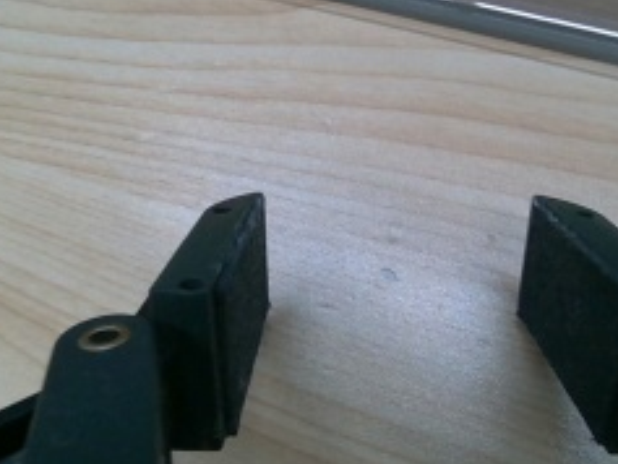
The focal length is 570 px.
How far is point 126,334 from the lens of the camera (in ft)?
0.213

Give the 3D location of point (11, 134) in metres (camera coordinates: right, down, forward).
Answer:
(-0.072, -0.024, 0.142)

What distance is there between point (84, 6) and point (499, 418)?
0.152 metres

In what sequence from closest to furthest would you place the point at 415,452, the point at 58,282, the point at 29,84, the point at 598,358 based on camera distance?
the point at 598,358 → the point at 415,452 → the point at 58,282 → the point at 29,84

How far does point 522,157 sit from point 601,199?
0.060ft

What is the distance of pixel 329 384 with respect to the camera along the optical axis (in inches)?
4.05

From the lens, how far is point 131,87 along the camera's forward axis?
0.146 m

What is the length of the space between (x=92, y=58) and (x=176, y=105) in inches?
1.22

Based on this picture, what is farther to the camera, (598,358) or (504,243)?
(504,243)

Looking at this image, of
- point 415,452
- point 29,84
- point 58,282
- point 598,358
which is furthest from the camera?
point 29,84

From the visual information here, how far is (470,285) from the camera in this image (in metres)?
0.109

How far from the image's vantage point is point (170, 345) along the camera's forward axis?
0.222 ft

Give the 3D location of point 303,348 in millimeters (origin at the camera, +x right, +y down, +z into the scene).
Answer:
(-1, 22, 107)

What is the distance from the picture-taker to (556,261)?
81mm

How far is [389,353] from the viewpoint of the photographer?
104 millimetres

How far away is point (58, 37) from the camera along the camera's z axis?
15.8 centimetres

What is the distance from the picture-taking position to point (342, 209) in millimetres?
121

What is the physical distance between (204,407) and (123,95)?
99 mm

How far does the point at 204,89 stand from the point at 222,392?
0.092 m

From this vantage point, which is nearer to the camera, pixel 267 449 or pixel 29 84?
pixel 267 449

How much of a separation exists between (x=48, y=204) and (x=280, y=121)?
55 millimetres

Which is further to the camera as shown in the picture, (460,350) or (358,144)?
(358,144)

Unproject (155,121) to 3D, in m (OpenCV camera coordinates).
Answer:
(-0.037, -0.027, 0.139)
